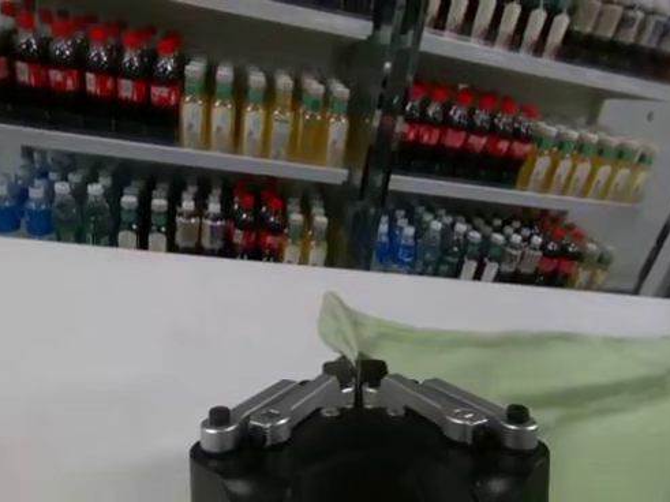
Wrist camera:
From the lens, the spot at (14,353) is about 30.2 centimeters away.
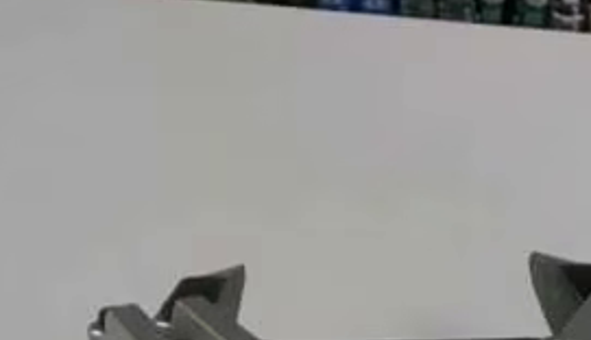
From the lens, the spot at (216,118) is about 45.5 centimeters away.
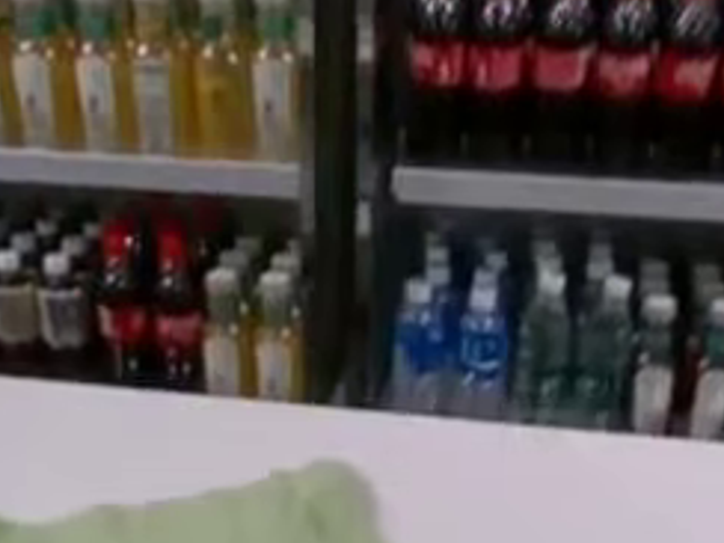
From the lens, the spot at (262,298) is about 125.1 centimeters away.
